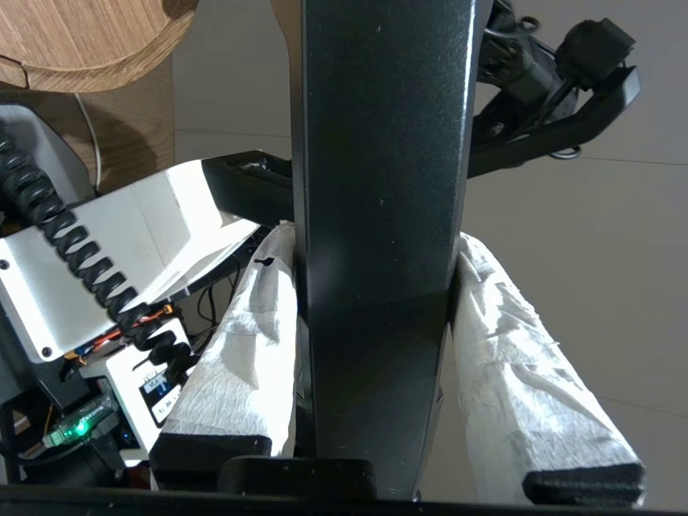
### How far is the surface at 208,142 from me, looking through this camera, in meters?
1.229 meters.

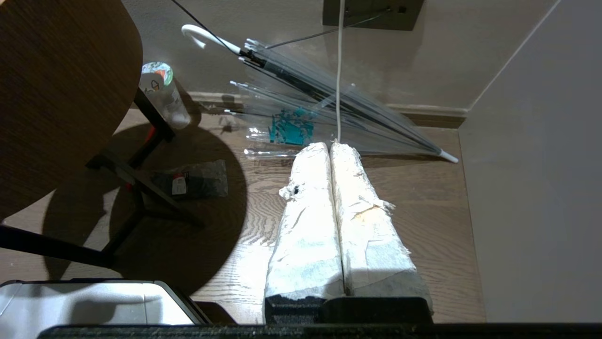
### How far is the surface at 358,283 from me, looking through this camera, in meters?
0.074 meters.

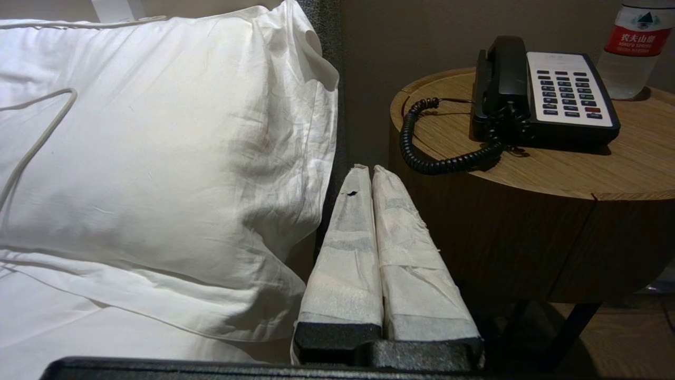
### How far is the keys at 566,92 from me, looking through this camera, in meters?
0.436 meters.

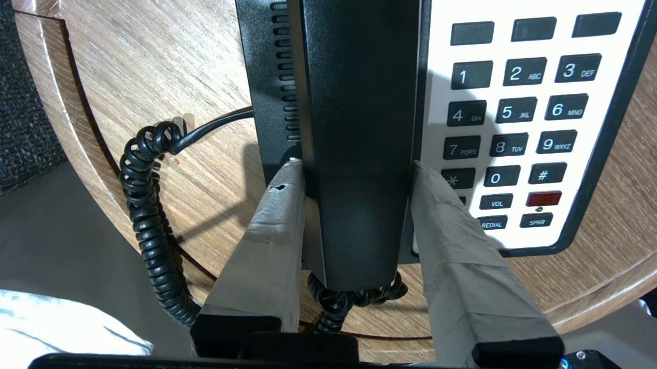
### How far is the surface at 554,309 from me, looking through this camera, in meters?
0.221 meters.

